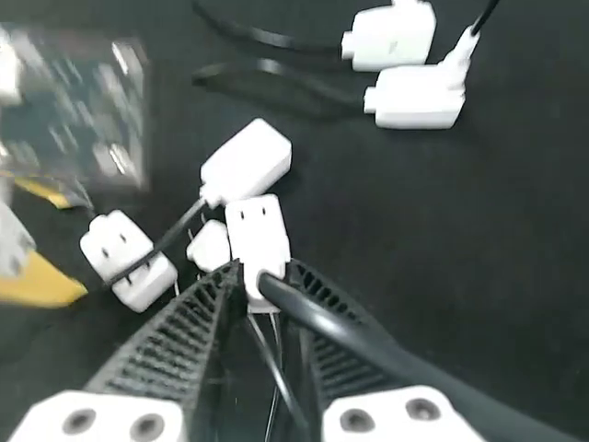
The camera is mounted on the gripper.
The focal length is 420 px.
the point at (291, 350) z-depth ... 21.2 cm
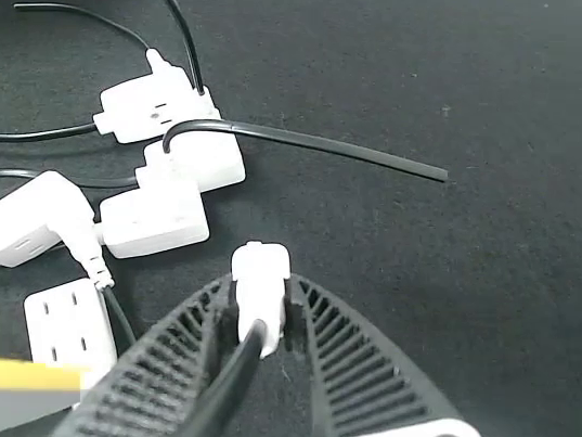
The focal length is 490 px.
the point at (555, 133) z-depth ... 28.4 cm
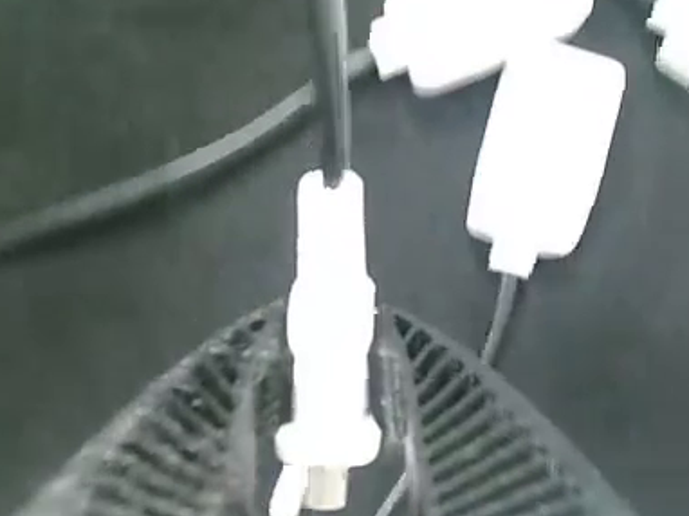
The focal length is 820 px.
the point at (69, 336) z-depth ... 21.9 cm
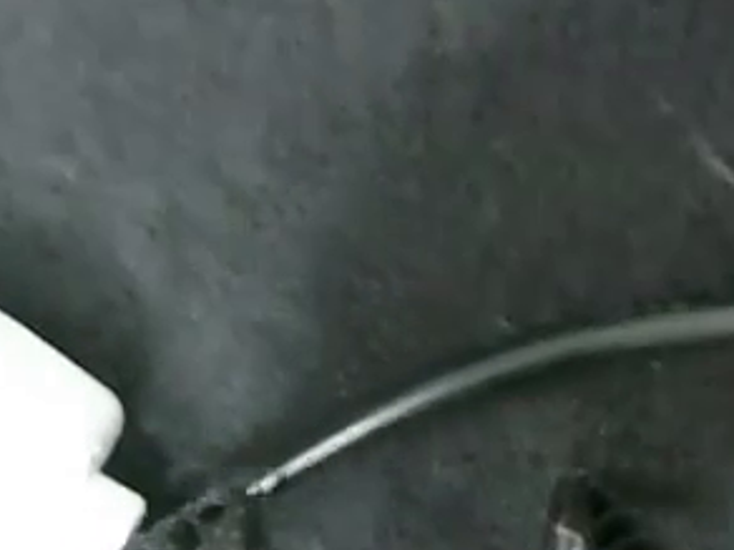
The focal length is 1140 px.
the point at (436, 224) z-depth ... 12.2 cm
